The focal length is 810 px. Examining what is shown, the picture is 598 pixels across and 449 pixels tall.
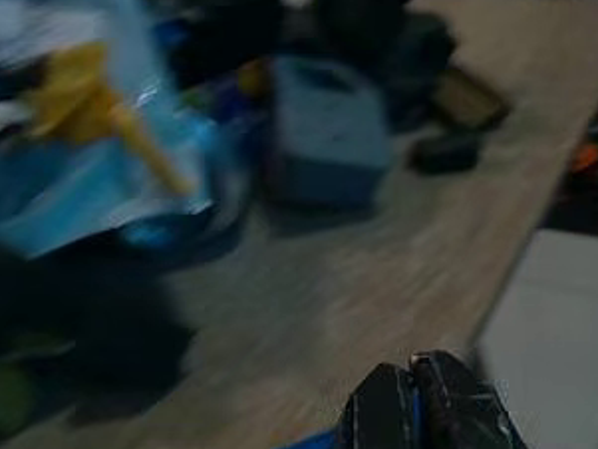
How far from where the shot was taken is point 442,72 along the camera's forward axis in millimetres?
429

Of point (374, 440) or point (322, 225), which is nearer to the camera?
point (374, 440)

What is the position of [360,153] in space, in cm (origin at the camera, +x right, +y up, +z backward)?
(2.5, 2.8, -33.6)

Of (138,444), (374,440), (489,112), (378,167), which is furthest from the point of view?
(489,112)

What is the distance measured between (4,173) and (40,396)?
0.243 feet

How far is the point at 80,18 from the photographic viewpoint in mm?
314

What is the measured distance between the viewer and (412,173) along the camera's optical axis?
1.222ft

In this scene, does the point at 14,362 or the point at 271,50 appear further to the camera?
the point at 271,50

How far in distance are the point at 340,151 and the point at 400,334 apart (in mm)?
89

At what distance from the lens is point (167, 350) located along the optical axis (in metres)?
0.266

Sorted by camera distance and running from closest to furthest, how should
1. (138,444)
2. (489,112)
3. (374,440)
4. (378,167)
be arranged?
(374,440) → (138,444) → (378,167) → (489,112)

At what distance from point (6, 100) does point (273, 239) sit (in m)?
0.113

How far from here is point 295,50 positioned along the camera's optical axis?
400 mm

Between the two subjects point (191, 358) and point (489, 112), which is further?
point (489, 112)

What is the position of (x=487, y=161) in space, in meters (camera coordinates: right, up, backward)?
(0.086, 0.029, -0.374)

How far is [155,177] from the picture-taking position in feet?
0.902

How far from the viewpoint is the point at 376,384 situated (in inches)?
3.64

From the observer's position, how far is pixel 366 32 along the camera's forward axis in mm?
402

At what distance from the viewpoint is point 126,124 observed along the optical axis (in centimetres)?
28.0

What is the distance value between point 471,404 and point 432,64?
14.07 inches

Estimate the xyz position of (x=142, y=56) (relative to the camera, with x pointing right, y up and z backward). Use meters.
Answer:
(-0.056, 0.060, -0.302)

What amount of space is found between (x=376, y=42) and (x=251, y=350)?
189mm

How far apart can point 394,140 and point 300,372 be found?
0.163m
